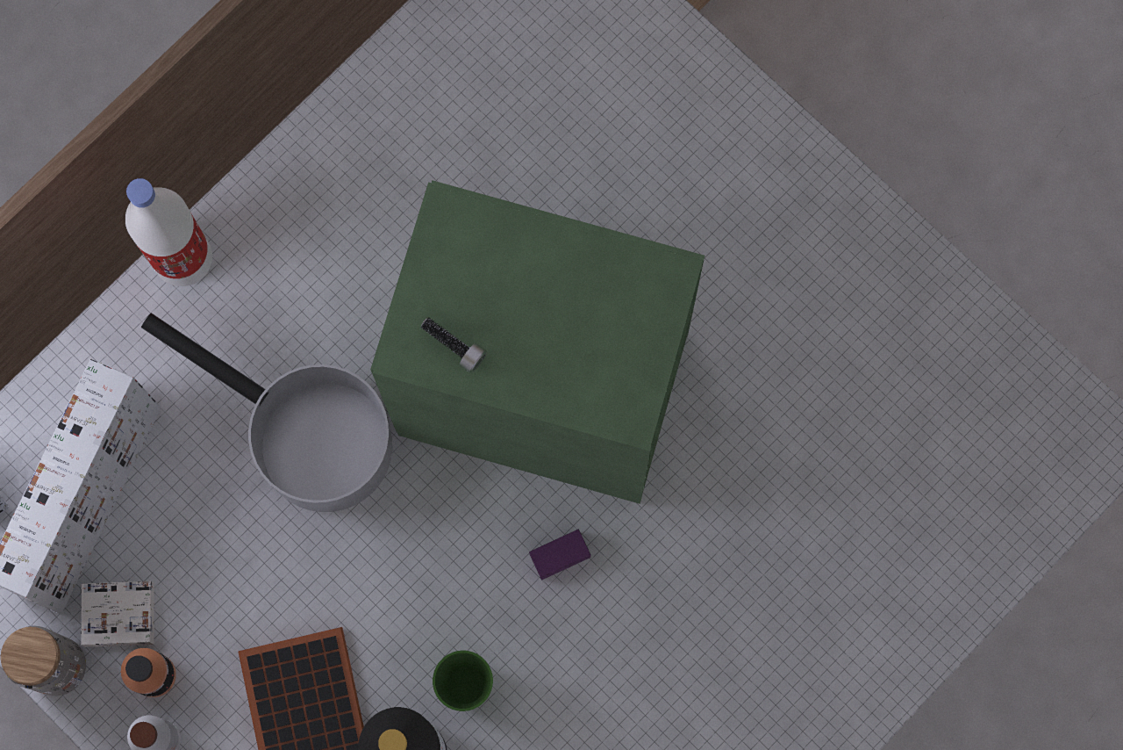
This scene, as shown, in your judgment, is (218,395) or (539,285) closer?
(539,285)

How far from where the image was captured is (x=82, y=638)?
2872mm

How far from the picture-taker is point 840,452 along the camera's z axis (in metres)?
2.940

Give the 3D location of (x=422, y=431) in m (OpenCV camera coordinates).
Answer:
(-0.169, 0.069, 2.864)

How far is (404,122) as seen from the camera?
119.32 inches

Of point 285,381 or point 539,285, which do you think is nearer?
point 539,285

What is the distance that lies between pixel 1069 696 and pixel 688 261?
1233mm

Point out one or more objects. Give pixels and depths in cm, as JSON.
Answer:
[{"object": "bottle", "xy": [153, 734], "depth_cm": 275.6}]

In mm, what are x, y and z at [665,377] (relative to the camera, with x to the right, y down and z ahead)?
(113, 2, 2570)

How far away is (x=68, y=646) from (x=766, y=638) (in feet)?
2.761

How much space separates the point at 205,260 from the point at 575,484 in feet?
1.780

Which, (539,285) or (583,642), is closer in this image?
(539,285)

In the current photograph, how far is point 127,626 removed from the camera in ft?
9.431

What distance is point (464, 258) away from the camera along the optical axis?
8.524 ft

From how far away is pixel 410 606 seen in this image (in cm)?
290.5

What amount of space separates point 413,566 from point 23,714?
0.879m

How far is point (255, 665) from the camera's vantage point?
2874mm

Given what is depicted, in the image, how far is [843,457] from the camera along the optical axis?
115.71 inches
